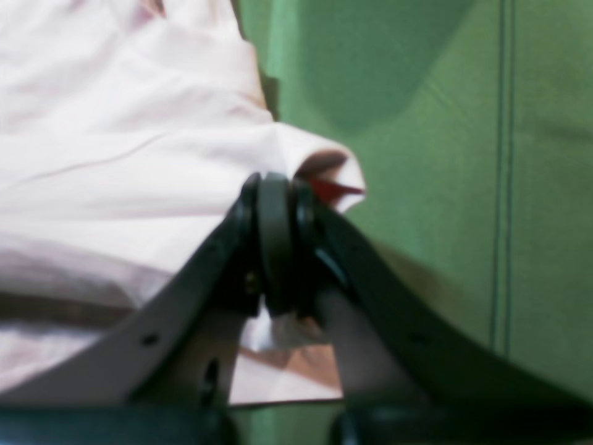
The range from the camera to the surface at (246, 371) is 16.2 centimeters.
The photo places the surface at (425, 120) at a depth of 18.9 centimeters.
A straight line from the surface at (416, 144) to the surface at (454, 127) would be 2.4 centimeters long.
